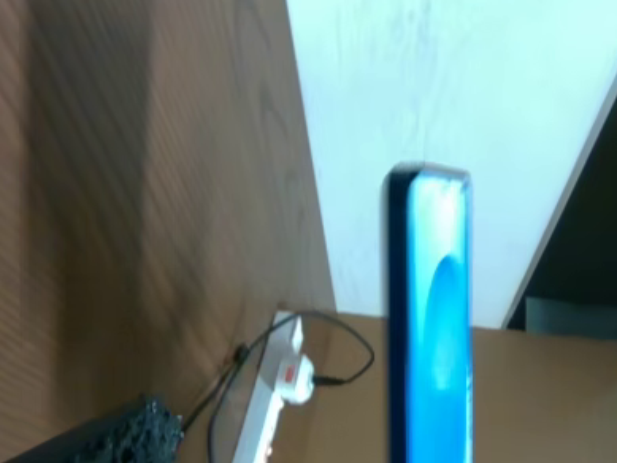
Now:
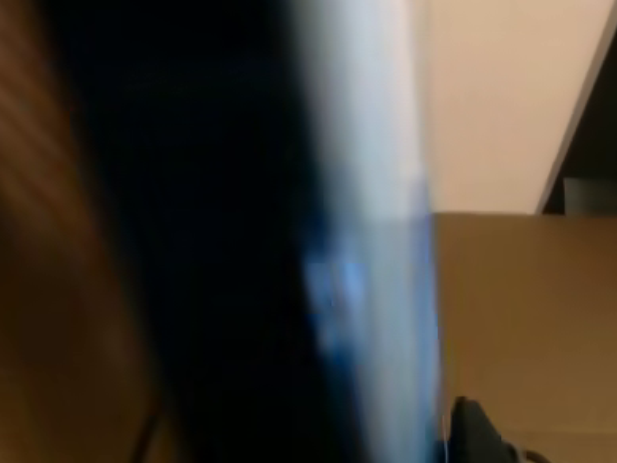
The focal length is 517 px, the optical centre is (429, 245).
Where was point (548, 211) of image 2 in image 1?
[512, 327]
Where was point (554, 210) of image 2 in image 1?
[517, 326]
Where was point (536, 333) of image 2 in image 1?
[497, 446]
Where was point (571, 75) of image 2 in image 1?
[540, 210]
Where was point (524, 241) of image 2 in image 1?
[489, 355]
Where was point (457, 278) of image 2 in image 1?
hidden
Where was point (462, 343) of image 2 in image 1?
hidden
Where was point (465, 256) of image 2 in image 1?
hidden
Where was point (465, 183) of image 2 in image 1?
hidden
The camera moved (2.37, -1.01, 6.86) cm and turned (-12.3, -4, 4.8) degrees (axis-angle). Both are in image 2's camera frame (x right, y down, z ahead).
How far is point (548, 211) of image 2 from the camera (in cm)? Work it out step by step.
Same point in image 1: (512, 327)
Lens distortion: small
Corrected for the turn = (512, 327) rotated by (12.3, 4, -4.8) degrees = (551, 207)
Disparity in y = 207 - 211 = -4 px, too small to triangulate
Depth: about 103.9 cm
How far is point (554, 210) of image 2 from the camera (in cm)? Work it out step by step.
Same point in image 1: (517, 326)
Lens distortion: small
Corrected for the turn = (517, 326) rotated by (12.3, 4, -4.8) degrees = (556, 206)
Disparity in y = 206 - 210 = -4 px, too small to triangulate
Depth: about 103.4 cm
